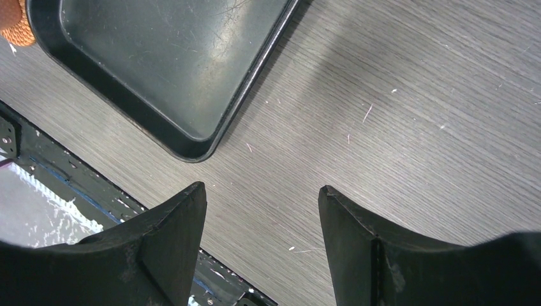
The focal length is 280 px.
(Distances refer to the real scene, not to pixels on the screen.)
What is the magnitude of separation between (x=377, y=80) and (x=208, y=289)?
0.35 m

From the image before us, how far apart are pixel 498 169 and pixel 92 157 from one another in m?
0.45

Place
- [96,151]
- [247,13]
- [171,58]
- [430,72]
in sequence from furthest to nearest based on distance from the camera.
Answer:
[96,151], [171,58], [247,13], [430,72]

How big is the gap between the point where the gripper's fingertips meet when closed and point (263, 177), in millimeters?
132

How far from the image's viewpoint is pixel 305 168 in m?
0.26

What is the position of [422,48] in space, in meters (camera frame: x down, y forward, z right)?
(-0.074, 0.187, 0.106)

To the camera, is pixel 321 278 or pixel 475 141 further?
pixel 321 278

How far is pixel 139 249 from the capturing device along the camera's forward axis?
72 mm

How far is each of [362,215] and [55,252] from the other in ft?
0.29

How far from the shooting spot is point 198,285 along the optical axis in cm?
40.0

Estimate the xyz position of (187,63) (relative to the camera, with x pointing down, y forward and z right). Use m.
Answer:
(-0.088, 0.260, -0.076)

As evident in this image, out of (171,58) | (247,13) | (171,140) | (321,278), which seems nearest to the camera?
(247,13)

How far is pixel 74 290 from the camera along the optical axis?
53mm

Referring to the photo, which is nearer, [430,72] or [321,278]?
[430,72]

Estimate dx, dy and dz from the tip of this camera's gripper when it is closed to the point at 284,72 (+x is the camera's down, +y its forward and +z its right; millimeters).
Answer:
(-88, 80, 18)

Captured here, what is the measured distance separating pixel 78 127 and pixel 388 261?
0.41m

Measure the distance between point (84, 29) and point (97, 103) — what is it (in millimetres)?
82

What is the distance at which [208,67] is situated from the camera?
0.829 feet

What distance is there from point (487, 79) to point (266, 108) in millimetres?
161

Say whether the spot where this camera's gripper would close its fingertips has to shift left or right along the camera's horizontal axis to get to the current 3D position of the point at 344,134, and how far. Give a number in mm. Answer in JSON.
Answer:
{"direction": "right", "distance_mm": 68}

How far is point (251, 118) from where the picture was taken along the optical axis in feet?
0.85

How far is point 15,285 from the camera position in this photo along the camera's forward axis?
41 mm

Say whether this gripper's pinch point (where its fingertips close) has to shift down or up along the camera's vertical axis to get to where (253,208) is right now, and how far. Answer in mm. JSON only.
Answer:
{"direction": "down", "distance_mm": 39}

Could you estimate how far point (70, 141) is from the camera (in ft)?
1.25

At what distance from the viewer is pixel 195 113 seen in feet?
0.92

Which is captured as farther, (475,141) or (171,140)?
(171,140)

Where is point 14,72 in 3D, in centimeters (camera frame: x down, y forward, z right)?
(-11.2, 36.4, -33.8)
